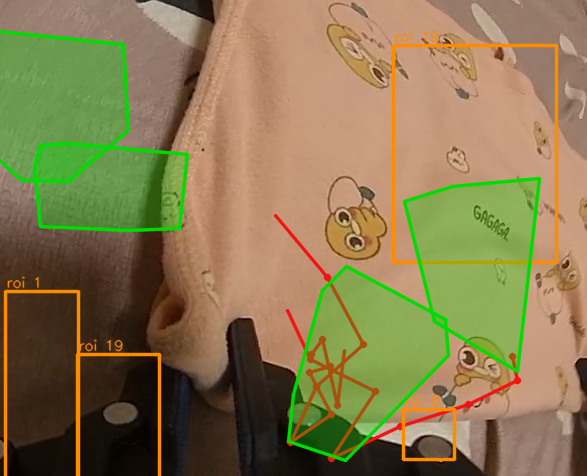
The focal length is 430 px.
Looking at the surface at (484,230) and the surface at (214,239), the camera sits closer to the surface at (214,239).
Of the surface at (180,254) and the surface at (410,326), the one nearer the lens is the surface at (180,254).
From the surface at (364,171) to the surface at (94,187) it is 8.4 centimeters.
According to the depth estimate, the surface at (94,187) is 9.8 centimeters from the camera.
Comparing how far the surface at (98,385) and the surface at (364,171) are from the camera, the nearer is the surface at (98,385).
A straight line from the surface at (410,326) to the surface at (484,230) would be 6.3 centimeters long.
